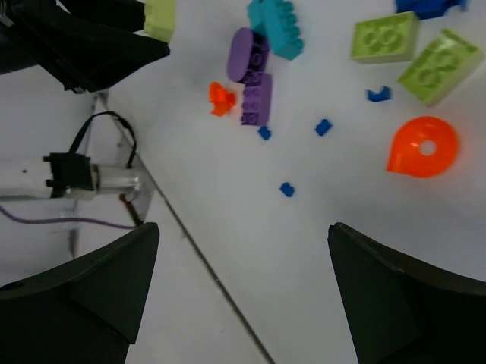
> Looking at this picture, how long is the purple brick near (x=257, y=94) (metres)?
0.060 metres
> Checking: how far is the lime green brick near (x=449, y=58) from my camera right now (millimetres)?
211 millimetres
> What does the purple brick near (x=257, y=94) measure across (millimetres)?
33 millimetres
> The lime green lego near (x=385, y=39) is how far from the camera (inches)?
9.6 inches
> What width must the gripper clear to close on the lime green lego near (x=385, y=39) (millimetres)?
35 millimetres
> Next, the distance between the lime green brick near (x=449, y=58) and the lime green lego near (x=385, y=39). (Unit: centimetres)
5.4 centimetres
